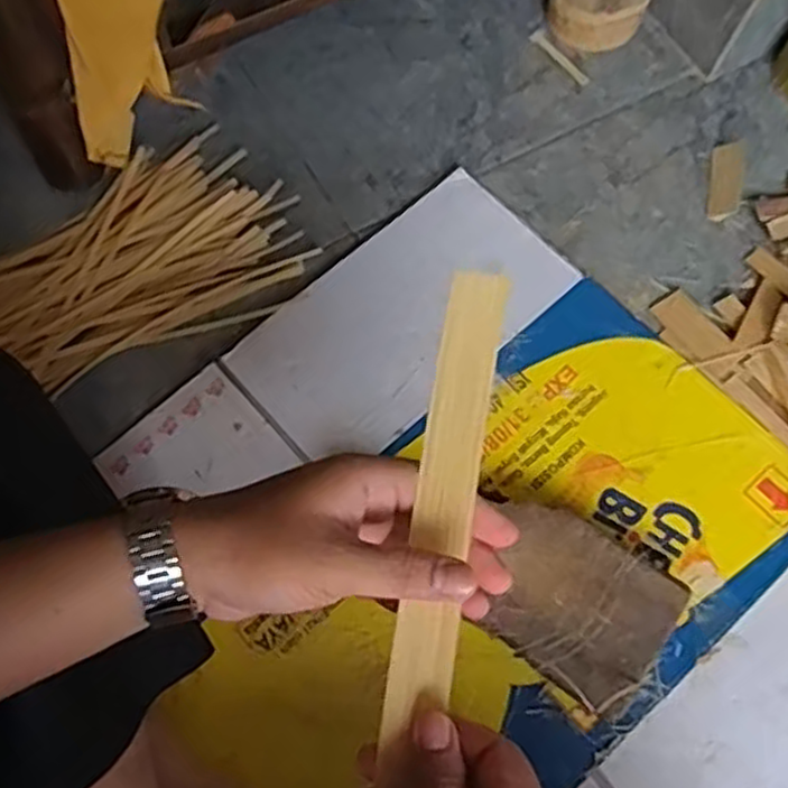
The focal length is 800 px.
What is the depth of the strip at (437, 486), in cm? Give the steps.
Edge pixels: (475, 271), (403, 736)
Actual size ≈ 21.8 cm
Size in pixels = √((475 − 403)² + (736 − 271)²) = 471 px
Distance from the camera = focal length × actual size ÷ size in pixels = 800 × 21.8 ÷ 471 = 37.0 cm
